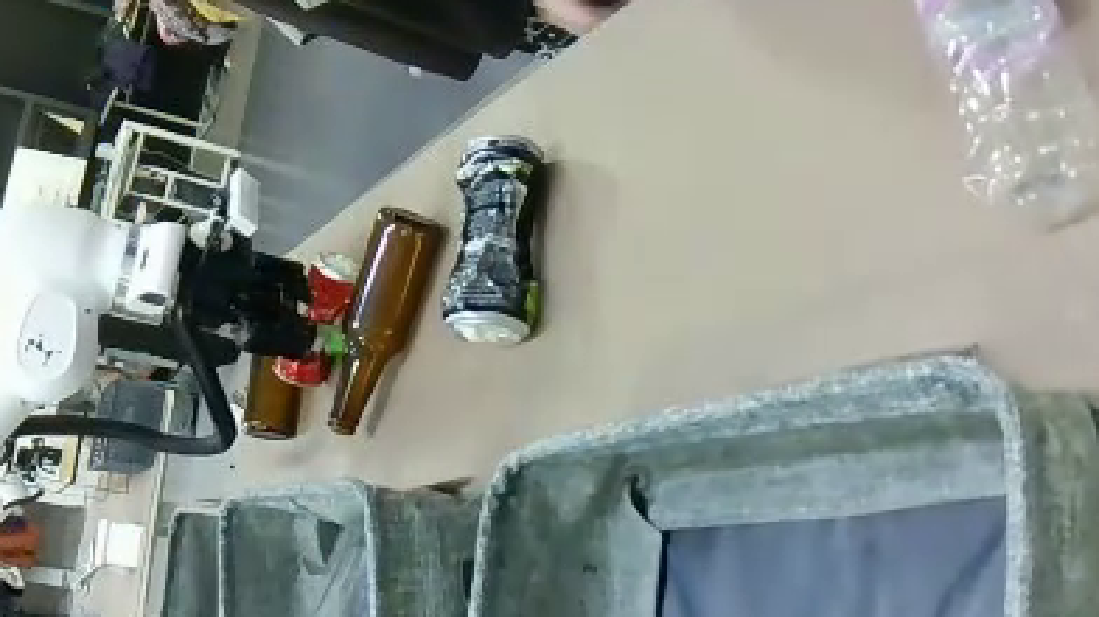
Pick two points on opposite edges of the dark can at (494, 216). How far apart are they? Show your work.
True span: about 13.5 cm
Edges: (490, 344), (498, 139)
Span in the image = sqrt((498 - 490)^2 + (344 - 139)^2) = 205 px
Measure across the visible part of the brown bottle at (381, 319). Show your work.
True span: about 19.4 cm
Edges: (350, 433), (412, 214)
Span in the image = sqrt((412 - 350)^2 + (433 - 214)^2) = 228 px
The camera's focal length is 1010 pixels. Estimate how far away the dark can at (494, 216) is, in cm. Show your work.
Distance = focal length * true span / span in the image = 1010 * 13.5 / 205 = 66.5 cm
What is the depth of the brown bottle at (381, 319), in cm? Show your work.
Distance = focal length * true span / span in the image = 1010 * 19.4 / 228 = 85.9 cm
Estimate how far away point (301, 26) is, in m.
1.394
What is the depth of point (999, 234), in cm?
34.4
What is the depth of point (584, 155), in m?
0.639
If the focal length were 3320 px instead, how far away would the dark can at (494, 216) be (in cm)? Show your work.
Distance = focal length * true span / span in the image = 3320 * 13.5 / 205 = 218.6 cm
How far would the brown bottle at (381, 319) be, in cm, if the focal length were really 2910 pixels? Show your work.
Distance = focal length * true span / span in the image = 2910 * 19.4 / 228 = 247.6 cm
